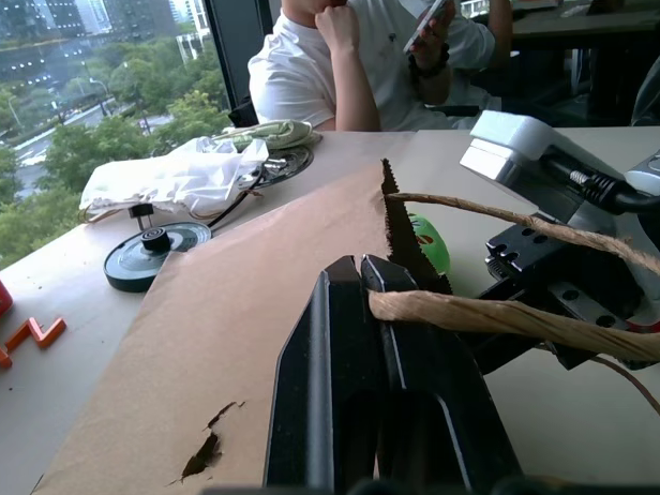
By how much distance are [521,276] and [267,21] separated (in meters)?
1.032

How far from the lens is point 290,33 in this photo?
0.865m

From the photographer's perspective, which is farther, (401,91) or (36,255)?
(401,91)

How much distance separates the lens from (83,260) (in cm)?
51.2

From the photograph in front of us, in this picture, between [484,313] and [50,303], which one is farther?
[50,303]

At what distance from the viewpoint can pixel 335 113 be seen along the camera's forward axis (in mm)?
889

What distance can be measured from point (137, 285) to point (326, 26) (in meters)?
0.613

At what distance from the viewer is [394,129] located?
960 mm

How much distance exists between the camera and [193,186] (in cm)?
56.4

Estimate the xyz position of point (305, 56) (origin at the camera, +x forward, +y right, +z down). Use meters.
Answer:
(0.871, -0.050, -0.396)

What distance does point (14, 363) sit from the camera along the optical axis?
364 millimetres

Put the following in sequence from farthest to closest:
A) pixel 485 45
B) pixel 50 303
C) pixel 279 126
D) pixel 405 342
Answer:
pixel 485 45, pixel 279 126, pixel 50 303, pixel 405 342

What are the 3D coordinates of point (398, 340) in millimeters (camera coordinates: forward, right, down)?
(62, 10, 14)

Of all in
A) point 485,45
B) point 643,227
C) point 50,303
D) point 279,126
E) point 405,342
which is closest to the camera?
point 405,342

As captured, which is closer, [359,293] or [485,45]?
[359,293]

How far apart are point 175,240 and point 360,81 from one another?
0.516 meters

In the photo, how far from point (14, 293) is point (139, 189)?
199 millimetres

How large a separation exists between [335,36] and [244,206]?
1.383ft

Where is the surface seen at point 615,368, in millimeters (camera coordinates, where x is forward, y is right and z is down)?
(245, 167, 71)

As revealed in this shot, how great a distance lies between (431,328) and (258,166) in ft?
1.818

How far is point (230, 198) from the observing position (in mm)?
554

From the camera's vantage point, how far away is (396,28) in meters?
0.923

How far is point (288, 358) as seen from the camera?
64 millimetres
